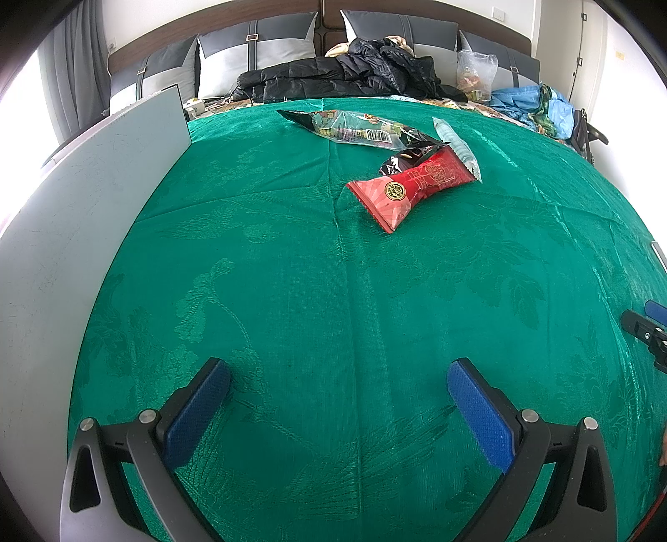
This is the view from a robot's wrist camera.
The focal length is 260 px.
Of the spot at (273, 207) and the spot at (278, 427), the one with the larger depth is the spot at (273, 207).
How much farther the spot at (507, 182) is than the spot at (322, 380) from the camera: 4 in.
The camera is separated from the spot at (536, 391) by 4 in.
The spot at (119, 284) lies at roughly 6 in from the camera.
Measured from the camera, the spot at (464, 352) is 5 in away.
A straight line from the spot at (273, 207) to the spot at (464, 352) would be 6 in long.
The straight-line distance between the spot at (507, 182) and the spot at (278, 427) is 12 in.
